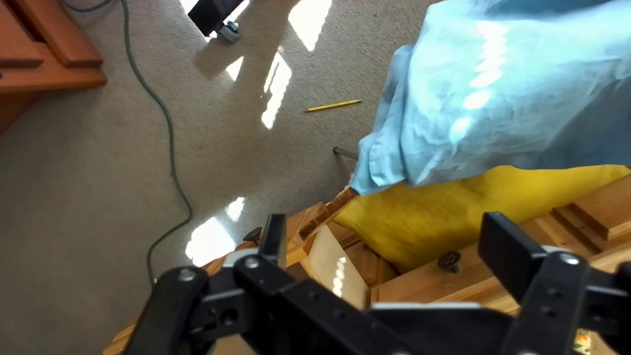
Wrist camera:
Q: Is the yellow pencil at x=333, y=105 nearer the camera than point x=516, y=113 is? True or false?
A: false
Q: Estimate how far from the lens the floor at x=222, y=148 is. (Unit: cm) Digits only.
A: 114.4
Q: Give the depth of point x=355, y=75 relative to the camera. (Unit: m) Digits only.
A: 1.007
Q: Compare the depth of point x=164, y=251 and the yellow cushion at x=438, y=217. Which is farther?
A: point x=164, y=251
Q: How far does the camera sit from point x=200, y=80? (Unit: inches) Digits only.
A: 42.6
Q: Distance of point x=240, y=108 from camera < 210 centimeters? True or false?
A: true
